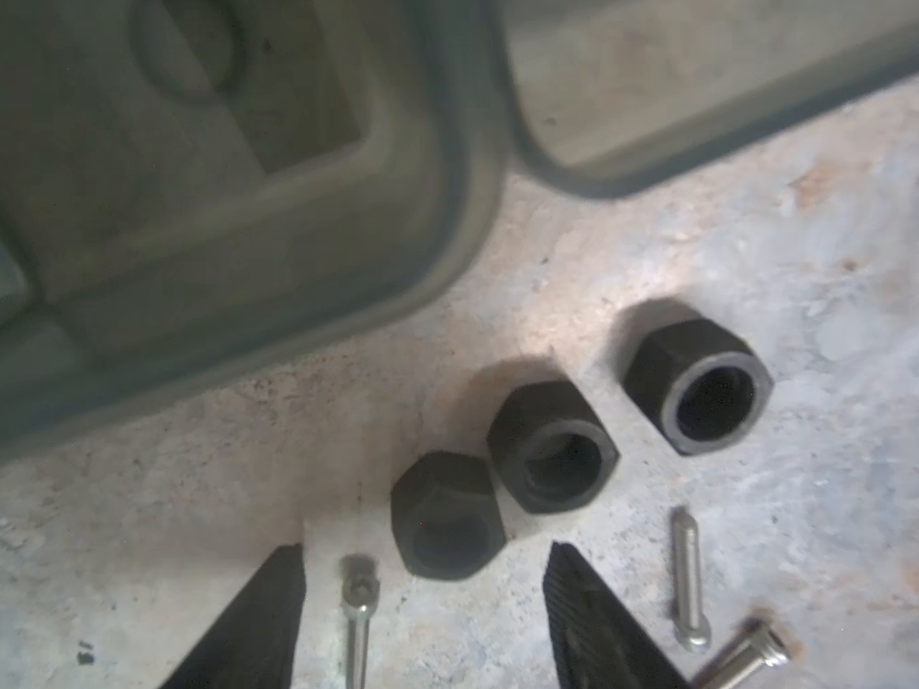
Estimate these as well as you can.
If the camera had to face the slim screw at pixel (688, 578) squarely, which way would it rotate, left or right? right
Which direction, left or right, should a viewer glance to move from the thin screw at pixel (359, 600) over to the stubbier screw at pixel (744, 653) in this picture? right
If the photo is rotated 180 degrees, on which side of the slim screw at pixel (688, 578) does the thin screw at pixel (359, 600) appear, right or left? right
